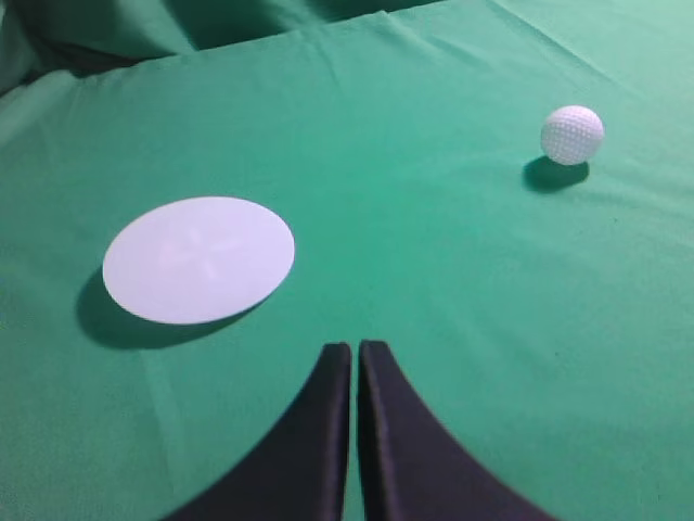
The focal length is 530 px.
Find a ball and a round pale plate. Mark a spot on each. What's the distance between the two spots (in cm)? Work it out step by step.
Ball: at (572, 130), depth ≈ 35.8 cm
Round pale plate: at (196, 261), depth ≈ 34.0 cm
Difference across the image ≈ 26.0 cm
Depth difference = 35.8 − 34.0 = 1.8 cm
Straight-line distance = √(difference across the image² + depth difference²) = √(26.0² + 1.8²) = 26.1 cm
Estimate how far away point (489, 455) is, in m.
0.229
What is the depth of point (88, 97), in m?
0.593
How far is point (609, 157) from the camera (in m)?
0.383
